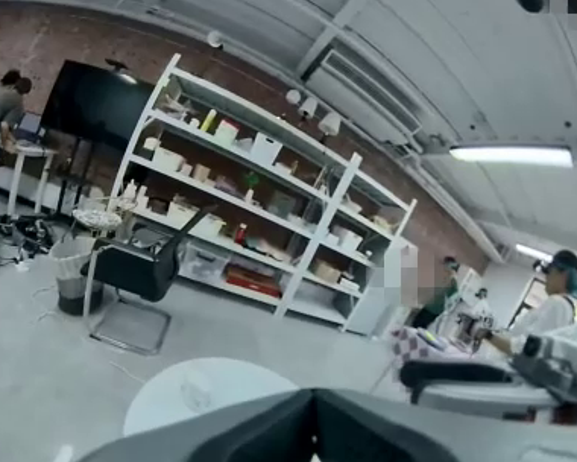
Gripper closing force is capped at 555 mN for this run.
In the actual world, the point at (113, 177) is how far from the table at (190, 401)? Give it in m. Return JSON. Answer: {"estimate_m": 3.14}
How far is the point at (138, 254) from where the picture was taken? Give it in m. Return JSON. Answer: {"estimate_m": 1.19}
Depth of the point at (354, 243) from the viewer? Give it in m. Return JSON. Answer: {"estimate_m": 3.00}
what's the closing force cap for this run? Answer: The closing force is capped at 555 mN.
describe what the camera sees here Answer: A tilted wide-angle view of a workshop-like room with white shelves full of boxes and other items, a black chair, a large dark screen, a round white surface up front, and people working at both sides.
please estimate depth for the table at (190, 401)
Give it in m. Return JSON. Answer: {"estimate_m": 0.43}
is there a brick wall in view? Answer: Yes, behind the shelves.
